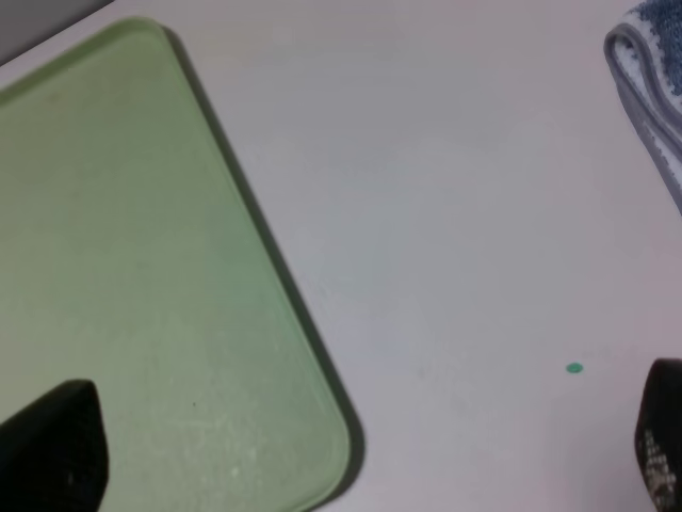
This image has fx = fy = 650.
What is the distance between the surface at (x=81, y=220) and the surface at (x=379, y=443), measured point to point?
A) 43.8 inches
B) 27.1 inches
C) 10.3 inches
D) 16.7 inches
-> C
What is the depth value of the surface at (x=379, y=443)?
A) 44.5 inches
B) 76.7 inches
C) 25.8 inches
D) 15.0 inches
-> D
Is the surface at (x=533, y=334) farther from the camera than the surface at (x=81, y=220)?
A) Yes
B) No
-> B
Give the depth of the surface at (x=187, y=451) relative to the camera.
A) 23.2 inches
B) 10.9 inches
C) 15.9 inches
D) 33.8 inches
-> C
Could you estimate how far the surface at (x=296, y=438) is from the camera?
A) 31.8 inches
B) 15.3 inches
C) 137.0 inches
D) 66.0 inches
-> B
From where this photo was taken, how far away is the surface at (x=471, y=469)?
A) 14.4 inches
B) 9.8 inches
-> A
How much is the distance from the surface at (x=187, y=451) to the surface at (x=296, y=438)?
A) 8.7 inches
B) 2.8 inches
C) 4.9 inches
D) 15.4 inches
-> B
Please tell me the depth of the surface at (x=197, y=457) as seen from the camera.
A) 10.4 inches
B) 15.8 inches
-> B
